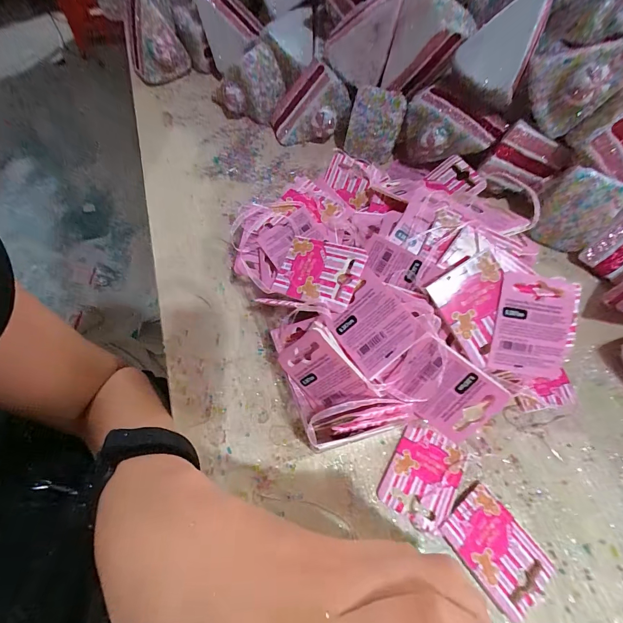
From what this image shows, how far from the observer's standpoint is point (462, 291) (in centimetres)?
19.3

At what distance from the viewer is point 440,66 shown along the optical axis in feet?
1.085

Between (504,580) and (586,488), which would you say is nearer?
(504,580)

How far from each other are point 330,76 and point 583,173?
266mm

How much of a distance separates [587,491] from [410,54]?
419mm

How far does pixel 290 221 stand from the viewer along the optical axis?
0.793ft

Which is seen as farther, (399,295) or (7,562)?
(7,562)

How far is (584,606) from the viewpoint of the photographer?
0.194 meters

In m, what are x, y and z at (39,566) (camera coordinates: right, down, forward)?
(-0.212, 0.198, 0.252)

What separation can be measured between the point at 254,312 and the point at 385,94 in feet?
0.857

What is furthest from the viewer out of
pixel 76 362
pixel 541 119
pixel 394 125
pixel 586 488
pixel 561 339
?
pixel 394 125

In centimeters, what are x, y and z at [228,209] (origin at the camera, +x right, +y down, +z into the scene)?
(-8.5, -10.5, 33.4)

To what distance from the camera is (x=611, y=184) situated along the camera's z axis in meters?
0.270

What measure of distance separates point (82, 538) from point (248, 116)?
0.470m

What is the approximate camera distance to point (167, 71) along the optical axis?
1.471 ft

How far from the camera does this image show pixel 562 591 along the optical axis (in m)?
0.196

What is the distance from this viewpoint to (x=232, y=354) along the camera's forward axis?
26.5 cm

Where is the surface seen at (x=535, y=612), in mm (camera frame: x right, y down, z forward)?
(132, 178, 191)

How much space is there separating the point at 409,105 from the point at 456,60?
0.167 ft

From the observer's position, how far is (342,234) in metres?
0.245

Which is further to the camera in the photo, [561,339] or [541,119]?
[541,119]

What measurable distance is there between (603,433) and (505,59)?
343mm

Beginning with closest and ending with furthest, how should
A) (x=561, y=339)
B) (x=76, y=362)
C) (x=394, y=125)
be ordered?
(x=561, y=339) < (x=76, y=362) < (x=394, y=125)
